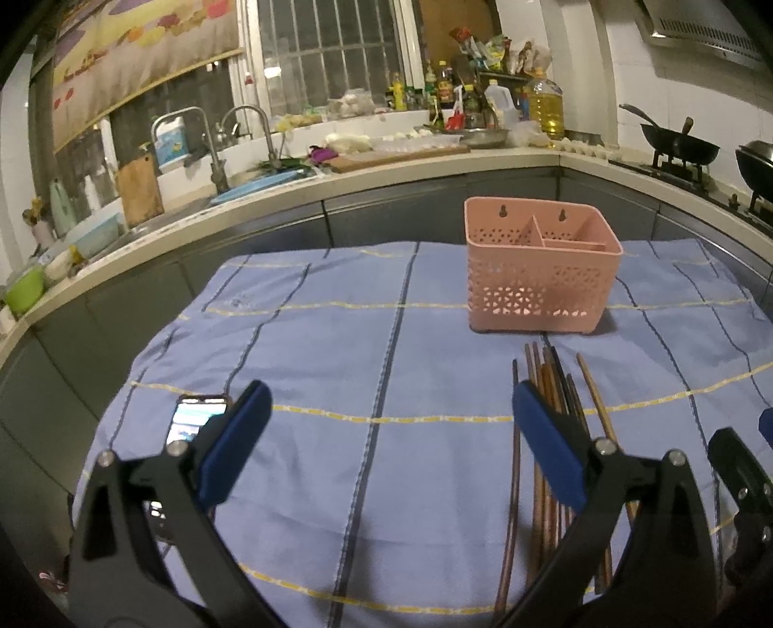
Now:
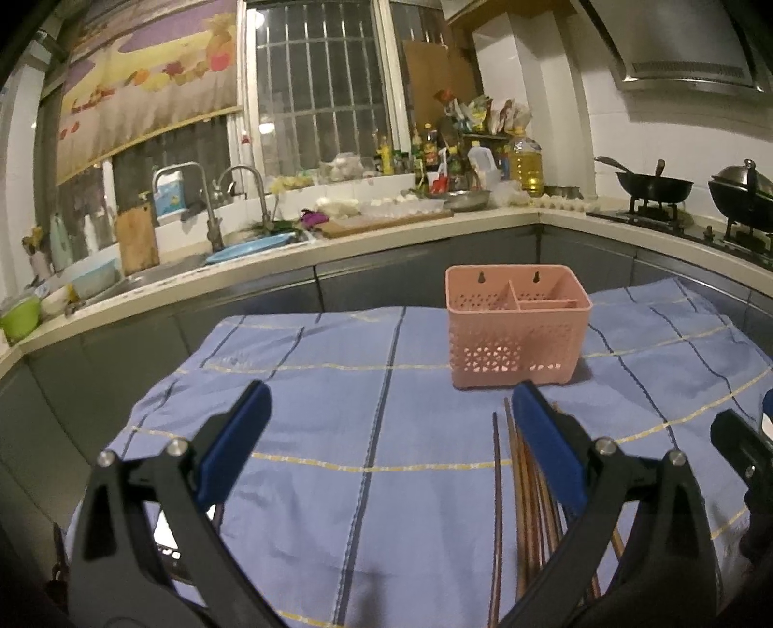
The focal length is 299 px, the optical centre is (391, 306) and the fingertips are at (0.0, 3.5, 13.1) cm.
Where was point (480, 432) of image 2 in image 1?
[499, 381]
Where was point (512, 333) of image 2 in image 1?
[537, 273]
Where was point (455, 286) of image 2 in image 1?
[475, 219]
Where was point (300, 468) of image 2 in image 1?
[303, 418]
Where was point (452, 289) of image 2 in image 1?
[472, 221]
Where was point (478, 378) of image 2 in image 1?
[498, 320]
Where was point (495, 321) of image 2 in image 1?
[518, 258]
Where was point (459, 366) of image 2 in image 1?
[477, 307]
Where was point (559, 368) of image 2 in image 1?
[584, 316]
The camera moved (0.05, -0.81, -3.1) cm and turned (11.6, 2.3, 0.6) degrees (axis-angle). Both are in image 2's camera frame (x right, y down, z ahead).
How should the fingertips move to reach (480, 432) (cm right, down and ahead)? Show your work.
In image 1: (499, 381)
Lens distortion: too large to triangulate
Estimated depth ≈ 27.3 cm
Right of the camera ≈ 9.0 cm
Down from the camera ≈ 12.7 cm
Offset = (right, down, depth) - fingertips = (9.0, 12.7, 27.3) - (0.0, 3.5, 13.1) = (9.0, 9.2, 14.2) cm
Would closing now pinch that exact spot? no
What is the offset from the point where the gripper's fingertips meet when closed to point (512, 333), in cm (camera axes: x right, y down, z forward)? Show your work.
In image 1: (537, 273)
Lens distortion: too large to triangulate
Estimated depth ≈ 29.3 cm
Right of the camera ≈ 12.7 cm
Down from the camera ≈ 2.9 cm
Offset = (right, down, depth) - fingertips = (12.7, 2.9, 29.3) - (0.0, 3.5, 13.1) = (12.7, -0.6, 16.2) cm
Would closing now pinch that exact spot? no
